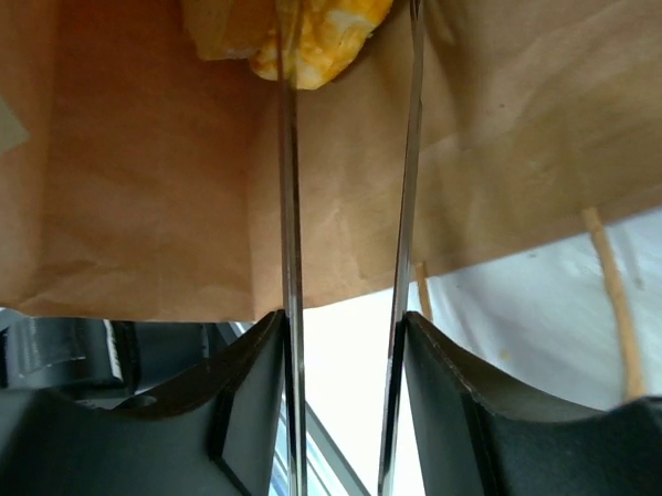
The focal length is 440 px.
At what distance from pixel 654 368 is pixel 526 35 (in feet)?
0.42

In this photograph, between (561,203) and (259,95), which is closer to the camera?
(561,203)

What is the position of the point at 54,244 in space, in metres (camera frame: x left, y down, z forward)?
(0.117, -0.001, 0.187)

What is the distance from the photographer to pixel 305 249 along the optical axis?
0.27m

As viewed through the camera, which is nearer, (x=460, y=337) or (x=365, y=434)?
(x=460, y=337)

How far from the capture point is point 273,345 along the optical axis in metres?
0.11

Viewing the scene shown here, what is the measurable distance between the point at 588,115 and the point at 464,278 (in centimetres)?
7.9

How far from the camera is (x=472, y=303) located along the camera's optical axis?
0.19 metres

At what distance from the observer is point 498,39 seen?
0.566 feet

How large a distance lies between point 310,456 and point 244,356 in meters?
0.21

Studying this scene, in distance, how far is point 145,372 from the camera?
31.5 centimetres

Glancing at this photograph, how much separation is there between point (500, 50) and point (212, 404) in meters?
0.17

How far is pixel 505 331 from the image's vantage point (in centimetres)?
17.4

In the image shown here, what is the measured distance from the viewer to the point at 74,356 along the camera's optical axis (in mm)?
276

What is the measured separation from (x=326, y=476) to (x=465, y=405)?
8.94 inches

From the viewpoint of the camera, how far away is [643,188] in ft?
0.44

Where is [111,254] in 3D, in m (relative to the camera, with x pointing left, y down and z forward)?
(0.100, 0.003, 0.201)

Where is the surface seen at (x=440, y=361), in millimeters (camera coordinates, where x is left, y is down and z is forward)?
(-25, 26, 97)

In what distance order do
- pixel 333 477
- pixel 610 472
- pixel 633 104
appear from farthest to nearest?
pixel 333 477 > pixel 633 104 > pixel 610 472

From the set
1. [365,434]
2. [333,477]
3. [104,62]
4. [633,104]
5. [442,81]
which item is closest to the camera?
[633,104]

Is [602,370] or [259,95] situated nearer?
[602,370]

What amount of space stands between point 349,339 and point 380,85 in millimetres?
139

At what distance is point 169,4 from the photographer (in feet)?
0.82
